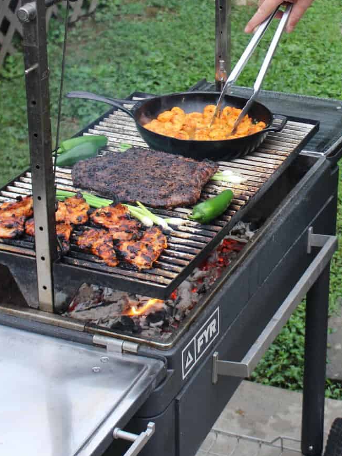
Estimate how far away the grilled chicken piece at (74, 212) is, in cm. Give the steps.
Edges: (55, 212), (90, 213)
Real size ≈ 7.7 cm
Apparent size = √((90 - 55)² + (213 - 212)²) = 35 px
Focal length ≈ 990 px
Depth = focal length · real size / apparent size = 990 · 7.7 / 35 = 217.8 cm
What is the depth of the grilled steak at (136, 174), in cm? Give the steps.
Edges: (72, 167), (204, 187)
Real size ≈ 32.1 cm
Apparent size = √((204 - 72)² + (187 - 167)²) = 134 px
Depth = focal length · real size / apparent size = 990 · 32.1 / 134 = 237.2 cm
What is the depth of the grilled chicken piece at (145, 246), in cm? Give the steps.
Edges: (121, 260), (167, 239)
Real size ≈ 10.5 cm
Apparent size = √((167 - 121)² + (260 - 239)²) = 51 px
Depth = focal length · real size / apparent size = 990 · 10.5 / 51 = 203.8 cm
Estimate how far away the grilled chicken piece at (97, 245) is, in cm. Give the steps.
Edges: (76, 237), (119, 262)
Real size ≈ 10.4 cm
Apparent size = √((119 - 76)² + (262 - 237)²) = 50 px
Depth = focal length · real size / apparent size = 990 · 10.4 / 50 = 205.9 cm
